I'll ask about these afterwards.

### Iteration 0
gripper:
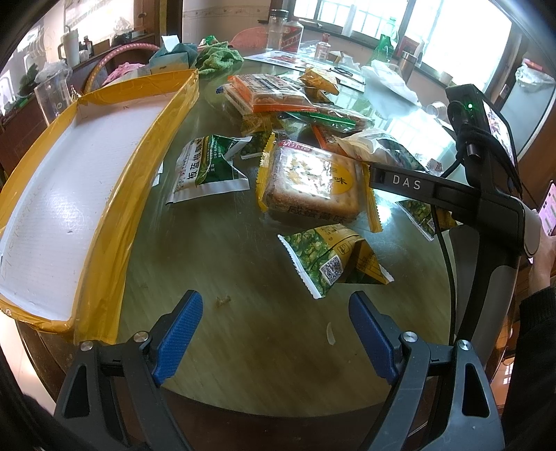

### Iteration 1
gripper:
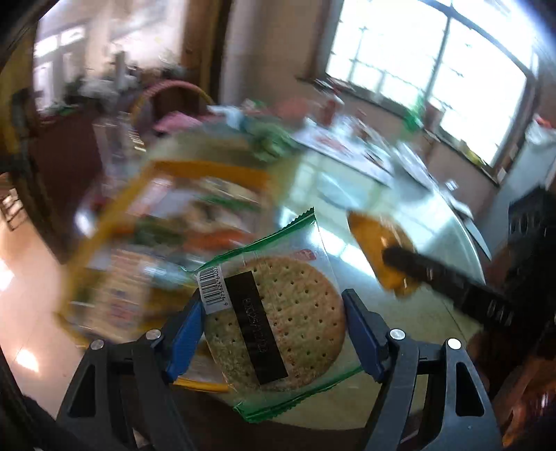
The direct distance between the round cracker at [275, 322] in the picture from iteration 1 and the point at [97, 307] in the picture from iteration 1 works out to 0.187m.
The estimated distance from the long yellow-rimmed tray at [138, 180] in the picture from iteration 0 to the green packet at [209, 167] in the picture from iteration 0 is 0.053m.
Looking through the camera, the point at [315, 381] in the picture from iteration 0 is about 0.114m away.
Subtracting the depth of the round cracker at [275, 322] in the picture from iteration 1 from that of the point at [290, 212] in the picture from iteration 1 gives 0.270m.
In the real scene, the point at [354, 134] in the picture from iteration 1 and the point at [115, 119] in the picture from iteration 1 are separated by 0.799m, point to point.
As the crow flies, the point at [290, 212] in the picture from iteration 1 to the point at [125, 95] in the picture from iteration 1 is 1.222m.
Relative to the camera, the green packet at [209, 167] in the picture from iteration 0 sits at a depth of 0.147m.
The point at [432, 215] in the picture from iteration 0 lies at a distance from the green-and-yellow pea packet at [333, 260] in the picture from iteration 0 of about 0.097m.
